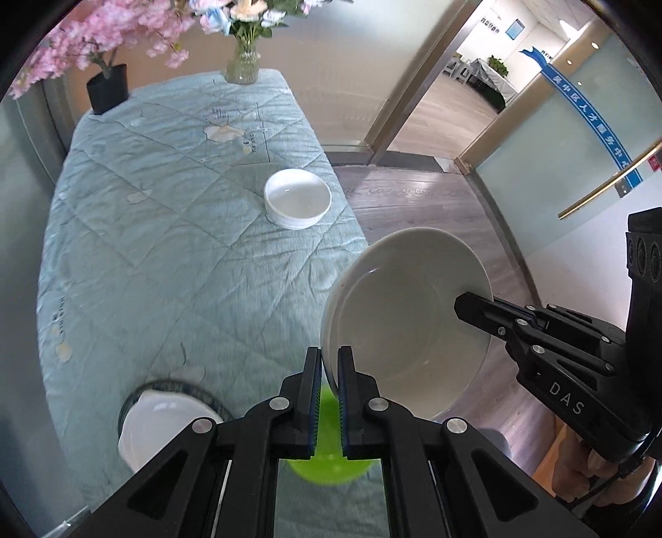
The camera depth at the white plate seen at <159, 415> is 22cm.
The physical width of the white bowl seen at <297, 197> comes out to 11cm.
Ranking the quilted light-blue cloth seen at <169, 273> and the white bowl seen at <297, 197> by depth, the farther comes out as the white bowl.
The estimated distance from the white bowl seen at <297, 197> to the quilted light-blue cloth seen at <169, 273> is 23cm.
